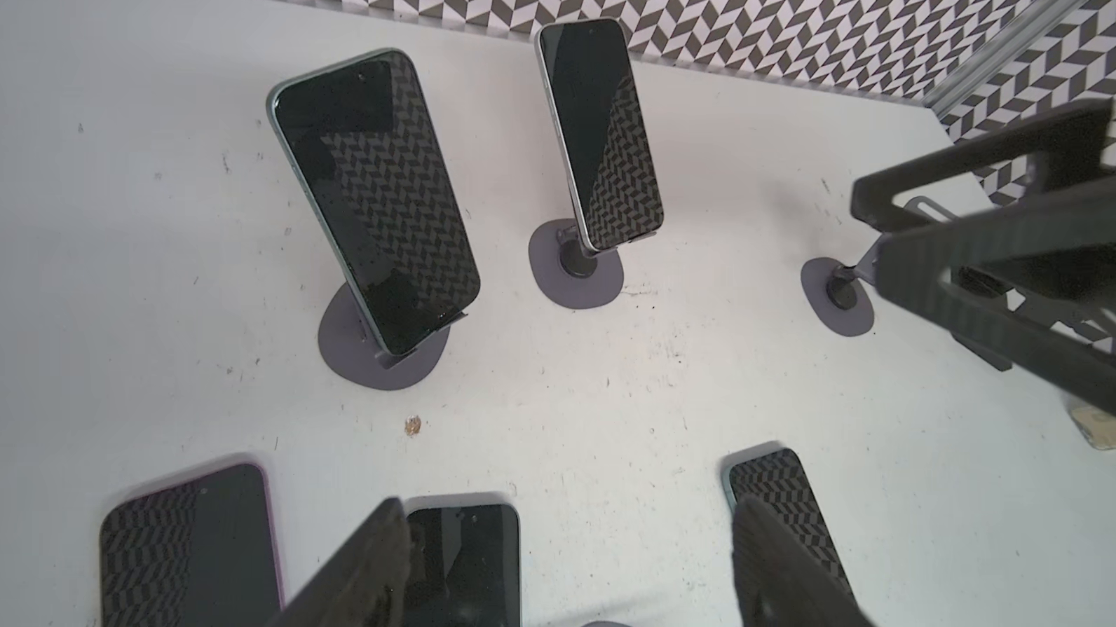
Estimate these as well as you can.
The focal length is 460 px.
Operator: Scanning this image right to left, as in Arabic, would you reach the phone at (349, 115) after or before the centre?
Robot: after
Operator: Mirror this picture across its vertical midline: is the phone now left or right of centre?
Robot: right
